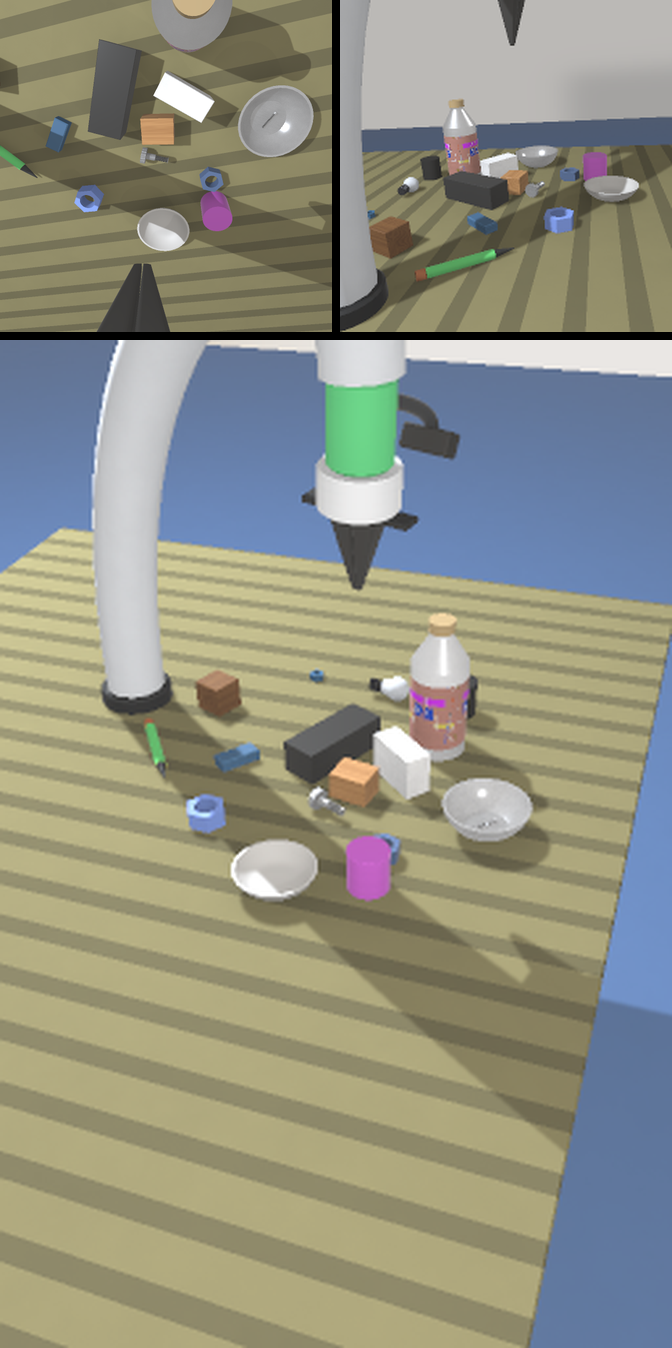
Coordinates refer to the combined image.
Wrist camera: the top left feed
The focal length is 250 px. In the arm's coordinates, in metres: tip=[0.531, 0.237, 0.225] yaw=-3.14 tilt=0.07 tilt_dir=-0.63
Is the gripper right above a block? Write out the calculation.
Block: pixel (158, 128)
Spot straight below the gripper: (166, 140)
Error right in the picture: about -0.012 m
Error up in the picture: about 0.015 m
Picture right, in the arm's axes = (cos(yaw), sin(yaw)) = (cos(-3.14), sin(-3.14)) = (-1.000, -0.002)
Picture up, in the arm's axes = (-sin(yaw), cos(yaw)) = (0.002, -1.000)
Move = error right * picture right + error up * picture up = -0.012 * (-1.000, -0.002) + 0.015 * (0.002, -1.000) = (0.012, -0.015) m
Goal = tip + move = (0.531, 0.237) + (0.012, -0.015) = (0.543, 0.222) m
Distance to move = sqrt(0.012^2 + (-0.015)^2) = 0.019 m
Lined up (within 0.02 m)? 0.019 < 0.02, so yes
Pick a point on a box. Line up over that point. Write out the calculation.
Box: pixel (184, 97)
Spot straight below the gripper: (166, 140)
Error right in the picture: about 0.020 m
Error up in the picture: about 0.061 m
Picture right, in the arm's axes = (cos(yaw), sin(yaw)) = (cos(-3.14), sin(-3.14)) = (-1.000, -0.002)
Picture up, in the arm's axes = (-sin(yaw), cos(yaw)) = (0.002, -1.000)
Move = error right * picture right + error up * picture up = 0.020 * (-1.000, -0.002) + 0.061 * (0.002, -1.000) = (-0.020, -0.061) m
Goal = tip + move = (0.531, 0.237) + (-0.020, -0.061) = (0.511, 0.176) m
Distance to move = sqrt((-0.020)^2 + (-0.061)^2) = 0.064 m
Lined up to begin with (within 0.02 m)? 0.064 >= 0.02, so no
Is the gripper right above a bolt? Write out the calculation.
Bolt: pixel (151, 156)
Spot straight below the gripper: (166, 140)
Error right in the picture: about -0.023 m
Error up in the picture: about -0.032 m
Picture right, in the arm's axes = (cos(yaw), sin(yaw)) = (cos(-3.14), sin(-3.14)) = (-1.000, -0.002)
Picture up, in the arm's axes = (-sin(yaw), cos(yaw)) = (0.002, -1.000)
Move = error right * picture right + error up * picture up = -0.023 * (-1.000, -0.002) + (-0.032) * (0.002, -1.000) = (0.023, 0.032) m
Goal = tip + move = (0.531, 0.237) + (0.023, 0.032) = (0.554, 0.269) m
Distance to move = sqrt(0.023^2 + 0.032^2) = 0.039 m
Lined up (within 0.02 m)? 0.039 >= 0.02, so no
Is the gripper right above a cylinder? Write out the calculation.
Cylinder: pixel (216, 211)
Spot straight below the gripper: (166, 140)
Error right in the picture: about 0.076 m
Error up in the picture: about -0.100 m
Picture right, in the arm's axes = (cos(yaw), sin(yaw)) = (cos(-3.14), sin(-3.14)) = (-1.000, -0.002)
Picture up, in the arm's axes = (-sin(yaw), cos(yaw)) = (0.002, -1.000)
Move = error right * picture right + error up * picture up = 0.076 * (-1.000, -0.002) + (-0.100) * (0.002, -1.000) = (-0.076, 0.100) m
Goal = tip + move = (0.531, 0.237) + (-0.076, 0.100) = (0.455, 0.337) m
Distance to move = sqrt((-0.076)^2 + 0.100^2) = 0.126 m
Lined up (within 0.02 m)? 0.126 >= 0.02, so no
